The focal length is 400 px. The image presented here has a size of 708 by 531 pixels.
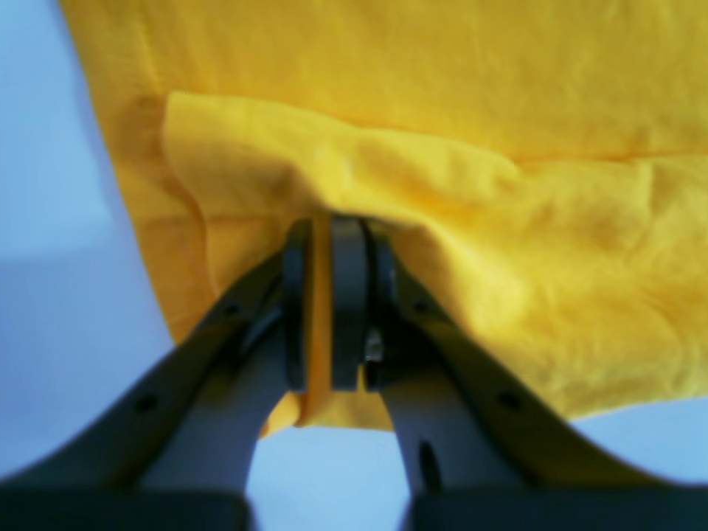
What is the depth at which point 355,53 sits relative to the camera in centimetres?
11.6

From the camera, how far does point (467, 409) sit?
62mm

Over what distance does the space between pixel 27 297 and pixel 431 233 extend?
13.4cm

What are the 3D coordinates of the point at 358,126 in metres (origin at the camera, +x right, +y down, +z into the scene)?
(0.001, -0.041, 0.118)

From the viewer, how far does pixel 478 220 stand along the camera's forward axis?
123mm

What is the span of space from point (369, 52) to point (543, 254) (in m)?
0.081

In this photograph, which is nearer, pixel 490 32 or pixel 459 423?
pixel 459 423

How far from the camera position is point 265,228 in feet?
0.380

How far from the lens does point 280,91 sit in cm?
11.6

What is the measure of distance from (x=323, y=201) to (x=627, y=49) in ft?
0.332

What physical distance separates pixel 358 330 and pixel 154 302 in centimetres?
7.7

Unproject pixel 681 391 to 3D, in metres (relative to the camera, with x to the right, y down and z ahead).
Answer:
(0.110, 0.042, 0.139)

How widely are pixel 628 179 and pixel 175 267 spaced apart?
0.461 feet

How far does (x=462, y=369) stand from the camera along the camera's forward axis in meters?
0.069

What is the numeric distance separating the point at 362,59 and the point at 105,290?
11.0 cm

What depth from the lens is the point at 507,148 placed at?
0.125 m

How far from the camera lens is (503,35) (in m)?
0.117

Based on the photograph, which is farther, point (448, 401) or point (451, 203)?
point (451, 203)

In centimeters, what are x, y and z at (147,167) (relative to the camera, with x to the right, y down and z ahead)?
(-6.3, -3.0, 11.9)

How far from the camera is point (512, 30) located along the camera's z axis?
0.384 feet
